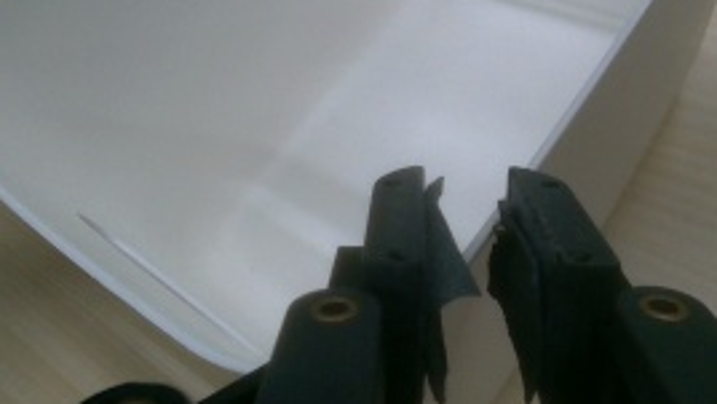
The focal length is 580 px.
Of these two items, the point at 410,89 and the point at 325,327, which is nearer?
the point at 325,327

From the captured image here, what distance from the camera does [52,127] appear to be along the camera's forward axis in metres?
0.24

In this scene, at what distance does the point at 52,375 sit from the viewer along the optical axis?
291mm

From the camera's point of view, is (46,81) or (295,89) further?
(295,89)

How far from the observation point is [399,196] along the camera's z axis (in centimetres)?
9.4

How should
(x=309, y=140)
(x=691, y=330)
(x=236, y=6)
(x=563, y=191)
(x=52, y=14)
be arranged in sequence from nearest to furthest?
(x=691, y=330) < (x=563, y=191) < (x=52, y=14) < (x=236, y=6) < (x=309, y=140)

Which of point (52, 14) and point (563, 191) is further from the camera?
point (52, 14)

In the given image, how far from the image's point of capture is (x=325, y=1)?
309 mm

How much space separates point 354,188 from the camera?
0.28 meters

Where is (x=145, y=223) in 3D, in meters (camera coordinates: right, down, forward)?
(-0.096, 0.009, 0.276)

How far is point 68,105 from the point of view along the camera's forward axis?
0.798 ft

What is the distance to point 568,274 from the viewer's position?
7.2cm

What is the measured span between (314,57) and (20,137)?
0.14 metres

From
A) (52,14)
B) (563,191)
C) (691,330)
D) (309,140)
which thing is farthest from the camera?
(309,140)

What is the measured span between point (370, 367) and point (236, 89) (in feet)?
0.82

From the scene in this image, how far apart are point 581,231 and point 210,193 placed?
0.24m

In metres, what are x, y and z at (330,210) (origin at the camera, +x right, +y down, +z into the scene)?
(-0.013, 0.004, 0.283)

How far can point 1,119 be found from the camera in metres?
0.22

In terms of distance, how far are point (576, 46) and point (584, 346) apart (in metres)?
0.25

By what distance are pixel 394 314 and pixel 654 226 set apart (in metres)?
0.21

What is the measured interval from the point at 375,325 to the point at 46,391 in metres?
0.27

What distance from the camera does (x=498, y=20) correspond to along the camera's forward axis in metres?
0.31

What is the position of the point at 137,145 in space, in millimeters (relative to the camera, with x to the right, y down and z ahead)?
(-98, -26, 270)
